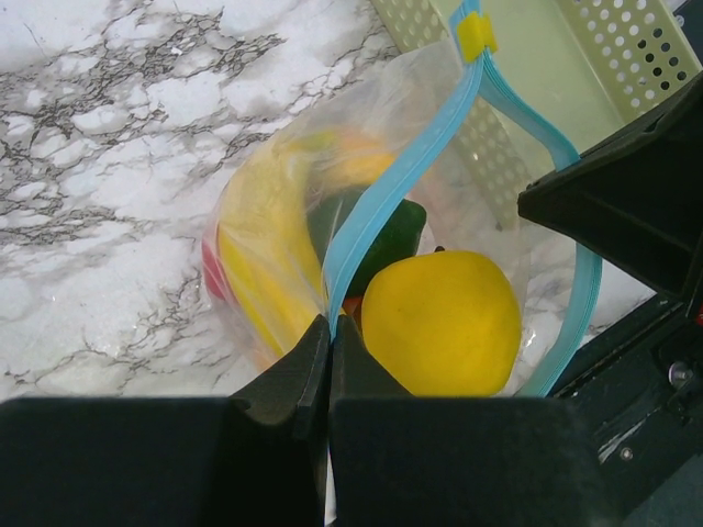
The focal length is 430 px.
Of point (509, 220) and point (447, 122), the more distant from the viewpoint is point (509, 220).
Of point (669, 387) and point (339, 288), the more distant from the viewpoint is point (669, 387).
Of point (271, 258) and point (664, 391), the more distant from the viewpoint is point (664, 391).
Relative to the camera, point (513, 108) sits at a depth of 6 in.
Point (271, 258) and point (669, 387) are 17 in apart.
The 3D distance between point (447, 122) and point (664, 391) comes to 17 in.
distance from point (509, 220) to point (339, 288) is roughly 12 in
